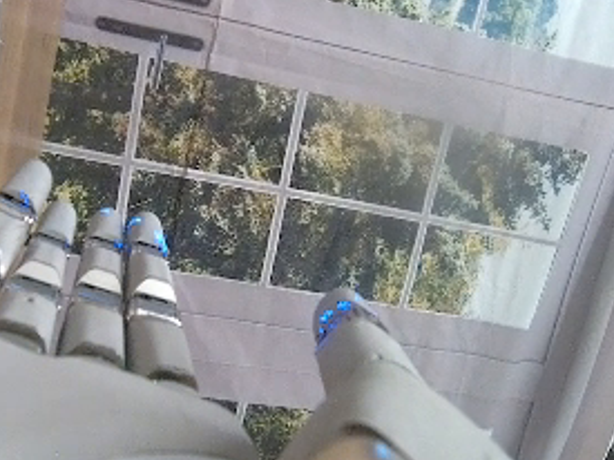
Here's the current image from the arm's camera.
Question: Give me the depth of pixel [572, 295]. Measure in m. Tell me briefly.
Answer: From the lens, pixel [572, 295] is about 0.812 meters away.

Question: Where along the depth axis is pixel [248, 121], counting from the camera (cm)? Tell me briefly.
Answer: Pixel [248, 121] appears at a camera distance of 61.2 centimeters.

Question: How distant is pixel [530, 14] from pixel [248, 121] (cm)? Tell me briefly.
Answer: In the real scene, pixel [248, 121] and pixel [530, 14] are separated by 36.7 centimeters, point to point.

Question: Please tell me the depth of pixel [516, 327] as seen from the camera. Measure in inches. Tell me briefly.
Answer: In this image, the depth of pixel [516, 327] is roughly 31.4 inches.

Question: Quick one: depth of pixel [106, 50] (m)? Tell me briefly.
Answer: The camera sees pixel [106, 50] at a depth of 0.537 meters.

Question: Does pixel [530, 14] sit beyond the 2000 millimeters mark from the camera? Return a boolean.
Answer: false

